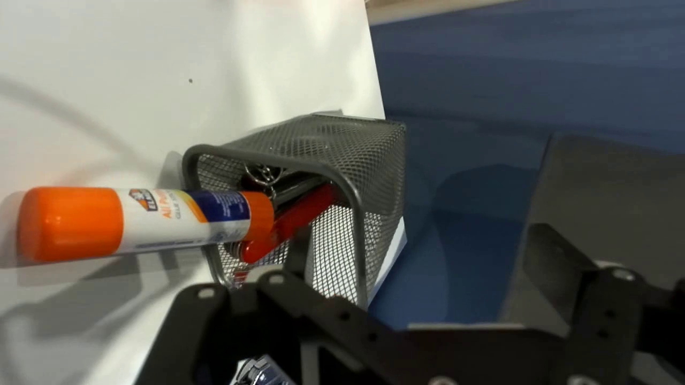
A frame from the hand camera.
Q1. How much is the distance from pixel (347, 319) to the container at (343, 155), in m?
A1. 0.105 m

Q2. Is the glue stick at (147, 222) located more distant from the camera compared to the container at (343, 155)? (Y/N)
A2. N

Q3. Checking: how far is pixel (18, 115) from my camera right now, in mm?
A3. 139 mm

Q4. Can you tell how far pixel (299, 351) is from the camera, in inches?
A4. 3.9 in

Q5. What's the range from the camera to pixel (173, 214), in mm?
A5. 161 mm

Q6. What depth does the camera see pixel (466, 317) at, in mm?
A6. 444 mm

